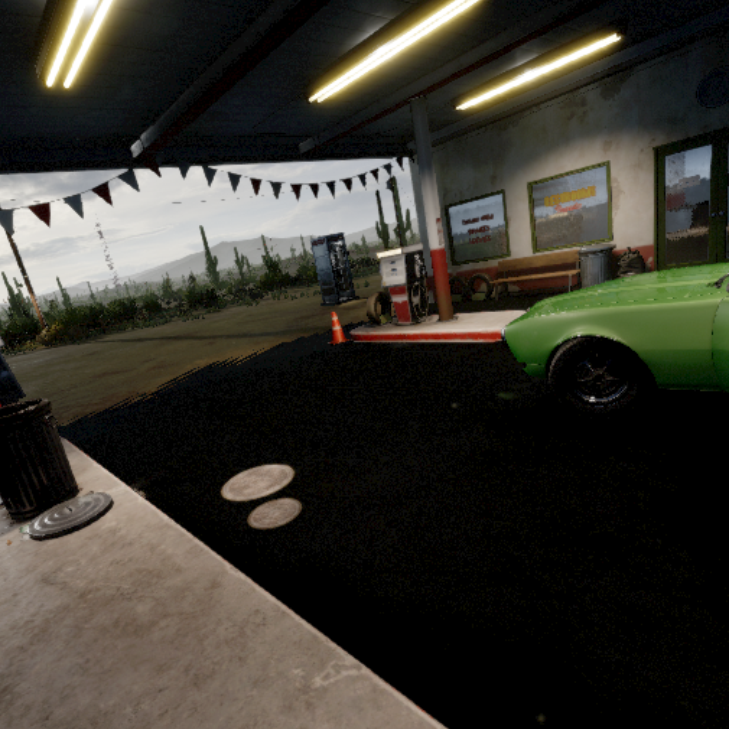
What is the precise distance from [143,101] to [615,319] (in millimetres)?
6465

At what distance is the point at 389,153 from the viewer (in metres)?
12.4

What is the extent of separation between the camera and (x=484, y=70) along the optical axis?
27.8 feet

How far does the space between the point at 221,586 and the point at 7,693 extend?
102cm

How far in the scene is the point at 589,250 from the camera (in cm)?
999

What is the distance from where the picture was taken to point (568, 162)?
1053cm

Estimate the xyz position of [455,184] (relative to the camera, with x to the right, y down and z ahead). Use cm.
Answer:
(228, -460, 1249)

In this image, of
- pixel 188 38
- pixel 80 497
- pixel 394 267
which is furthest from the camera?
pixel 394 267

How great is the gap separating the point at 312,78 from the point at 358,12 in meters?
1.70

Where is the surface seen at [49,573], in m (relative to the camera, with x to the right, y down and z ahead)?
(-2.08, 1.38, 2.81)

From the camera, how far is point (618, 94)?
9.62m

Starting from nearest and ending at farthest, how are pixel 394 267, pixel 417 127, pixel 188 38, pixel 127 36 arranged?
1. pixel 127 36
2. pixel 188 38
3. pixel 417 127
4. pixel 394 267

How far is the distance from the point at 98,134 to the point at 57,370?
10147 millimetres

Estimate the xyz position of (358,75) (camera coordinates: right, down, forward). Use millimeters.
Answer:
(-115, -3979, 6749)

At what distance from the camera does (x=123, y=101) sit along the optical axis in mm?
6224

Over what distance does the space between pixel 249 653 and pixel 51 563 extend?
6.29 ft

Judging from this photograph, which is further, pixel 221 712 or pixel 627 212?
pixel 627 212

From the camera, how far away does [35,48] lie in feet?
15.0

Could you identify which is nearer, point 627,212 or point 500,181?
point 627,212

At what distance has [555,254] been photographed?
1107 cm

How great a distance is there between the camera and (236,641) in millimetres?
2005

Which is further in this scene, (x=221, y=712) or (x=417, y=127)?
(x=417, y=127)

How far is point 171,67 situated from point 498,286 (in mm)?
9037
